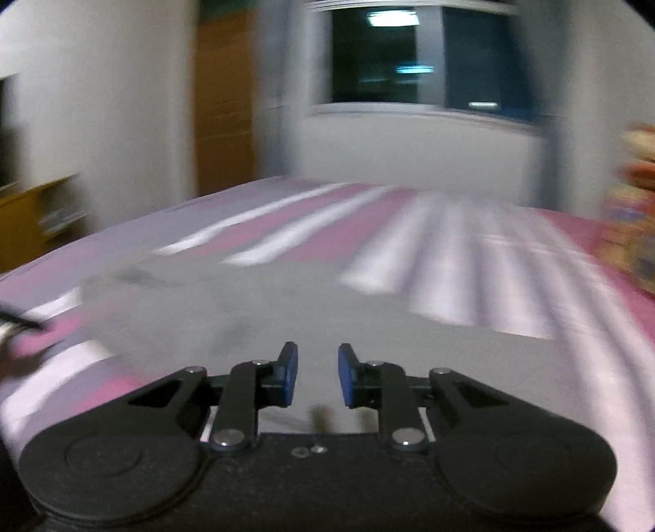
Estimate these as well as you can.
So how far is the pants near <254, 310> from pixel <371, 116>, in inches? 78.5 inches.
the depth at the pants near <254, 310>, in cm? 32.0 centimeters.
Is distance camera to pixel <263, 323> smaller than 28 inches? Yes.
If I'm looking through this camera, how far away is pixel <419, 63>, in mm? 1644 millimeters.
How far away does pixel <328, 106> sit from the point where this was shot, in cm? 197.0 centimeters.
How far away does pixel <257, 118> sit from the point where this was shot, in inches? 84.0 inches.
